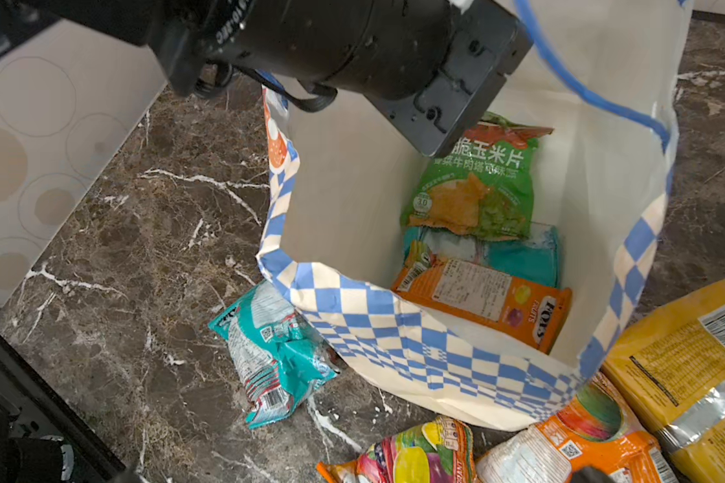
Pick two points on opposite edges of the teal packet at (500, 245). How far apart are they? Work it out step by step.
Physical span ≈ 14.8 cm
Edges: (407, 227), (558, 257)
Span in the image = √((558 − 407)² + (257 − 227)²) = 154 px
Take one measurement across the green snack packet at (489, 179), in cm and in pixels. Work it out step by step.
Physical span ≈ 10.5 cm
Edges: (428, 165), (532, 189)
Span in the image = √((532 − 428)² + (189 − 165)²) = 107 px
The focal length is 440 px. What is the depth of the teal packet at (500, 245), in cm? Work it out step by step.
Distance = focal length × physical span / span in the image = 440 × 14.8 / 154 = 42.3 cm
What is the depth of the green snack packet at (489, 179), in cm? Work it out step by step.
Distance = focal length × physical span / span in the image = 440 × 10.5 / 107 = 43.2 cm
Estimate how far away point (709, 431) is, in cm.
32.1
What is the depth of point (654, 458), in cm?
30.7
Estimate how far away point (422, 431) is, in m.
0.362
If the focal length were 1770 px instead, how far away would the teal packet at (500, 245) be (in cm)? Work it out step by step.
Distance = focal length × physical span / span in the image = 1770 × 14.8 / 154 = 170.1 cm
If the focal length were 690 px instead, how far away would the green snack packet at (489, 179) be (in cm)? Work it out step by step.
Distance = focal length × physical span / span in the image = 690 × 10.5 / 107 = 67.7 cm
